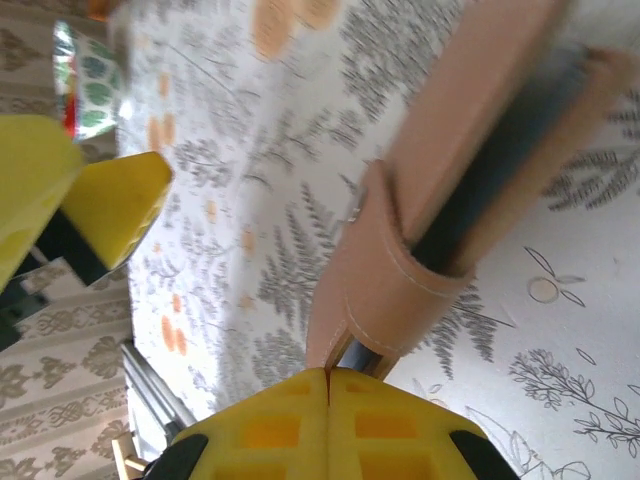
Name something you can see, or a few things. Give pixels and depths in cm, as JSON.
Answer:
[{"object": "brown card holder", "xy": [480, 141], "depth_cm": 6.2}]

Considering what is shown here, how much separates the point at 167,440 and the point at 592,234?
48.1 centimetres

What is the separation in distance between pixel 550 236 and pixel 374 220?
0.073m

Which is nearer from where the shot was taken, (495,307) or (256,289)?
(495,307)

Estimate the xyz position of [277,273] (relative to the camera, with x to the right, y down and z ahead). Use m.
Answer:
(-0.027, 0.020, 0.234)

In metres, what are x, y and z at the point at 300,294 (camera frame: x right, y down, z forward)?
(-0.013, 0.031, 0.219)

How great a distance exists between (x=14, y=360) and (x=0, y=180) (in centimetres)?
57.7

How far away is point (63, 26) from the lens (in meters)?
0.388

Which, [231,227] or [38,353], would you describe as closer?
[231,227]

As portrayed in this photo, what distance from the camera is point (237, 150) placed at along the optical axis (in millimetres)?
256

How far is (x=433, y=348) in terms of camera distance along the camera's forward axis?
0.153 meters

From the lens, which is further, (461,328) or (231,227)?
(231,227)

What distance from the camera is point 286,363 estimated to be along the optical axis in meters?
0.238

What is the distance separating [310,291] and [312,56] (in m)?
0.119

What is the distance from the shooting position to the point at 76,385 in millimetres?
568

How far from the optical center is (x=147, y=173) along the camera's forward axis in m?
0.198

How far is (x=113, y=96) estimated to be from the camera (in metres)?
0.403

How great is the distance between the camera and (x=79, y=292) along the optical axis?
0.553 meters
